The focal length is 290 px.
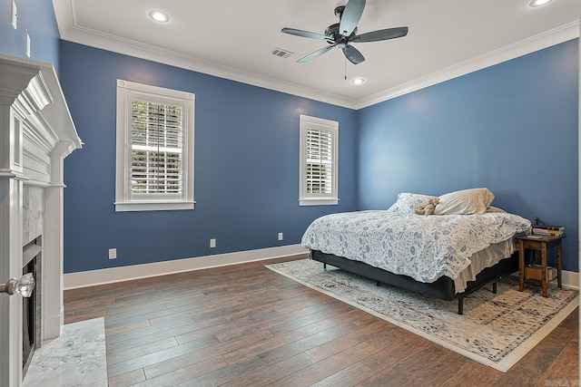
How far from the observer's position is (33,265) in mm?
1899

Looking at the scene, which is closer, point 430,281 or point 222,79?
point 430,281

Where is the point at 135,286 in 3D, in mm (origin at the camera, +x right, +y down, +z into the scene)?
(-1725, 1042, 3209)

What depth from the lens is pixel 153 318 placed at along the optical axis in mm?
2439

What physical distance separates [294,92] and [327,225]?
251 cm

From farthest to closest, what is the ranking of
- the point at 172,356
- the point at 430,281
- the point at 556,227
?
the point at 556,227, the point at 430,281, the point at 172,356

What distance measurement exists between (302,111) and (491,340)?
13.3ft

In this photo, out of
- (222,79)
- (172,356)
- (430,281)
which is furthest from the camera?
(222,79)

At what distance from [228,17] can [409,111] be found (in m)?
3.27

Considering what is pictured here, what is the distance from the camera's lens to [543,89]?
338 cm

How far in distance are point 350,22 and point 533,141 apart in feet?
8.85

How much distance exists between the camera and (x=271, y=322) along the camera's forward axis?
7.80 feet

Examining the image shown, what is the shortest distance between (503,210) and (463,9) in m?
2.38

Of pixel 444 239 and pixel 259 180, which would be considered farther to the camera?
pixel 259 180

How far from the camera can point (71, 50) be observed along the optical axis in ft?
10.4

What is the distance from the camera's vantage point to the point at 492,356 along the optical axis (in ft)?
6.07

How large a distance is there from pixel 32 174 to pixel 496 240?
3655 millimetres

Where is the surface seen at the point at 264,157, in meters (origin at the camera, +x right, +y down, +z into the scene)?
(-0.41, -0.58, 4.58)

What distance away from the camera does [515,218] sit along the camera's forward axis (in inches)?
125

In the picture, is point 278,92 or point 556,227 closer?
point 556,227

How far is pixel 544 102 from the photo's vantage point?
338 centimetres

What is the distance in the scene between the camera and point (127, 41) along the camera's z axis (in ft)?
11.1

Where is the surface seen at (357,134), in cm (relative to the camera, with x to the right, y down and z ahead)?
(134, -119, 580)
